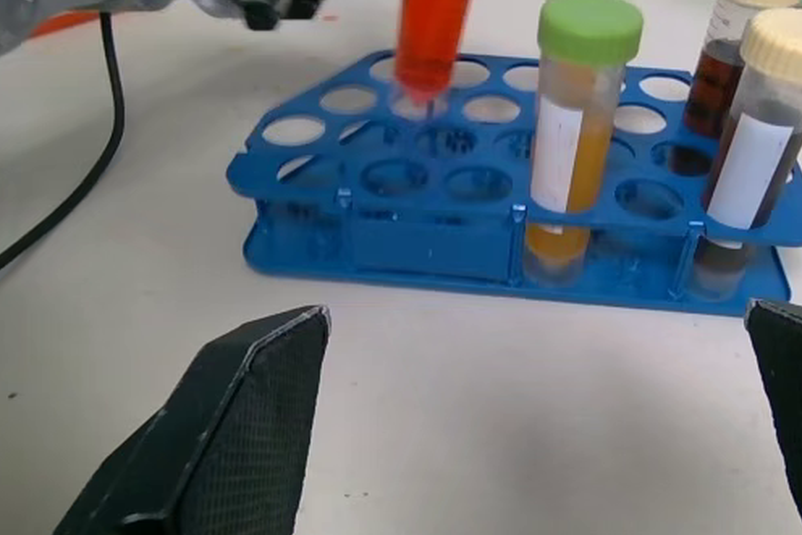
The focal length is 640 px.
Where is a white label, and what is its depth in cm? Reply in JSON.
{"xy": [757, 143], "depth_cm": 21.8}
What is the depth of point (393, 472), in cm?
21.5
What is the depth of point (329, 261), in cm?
27.9
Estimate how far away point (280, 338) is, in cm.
8.2
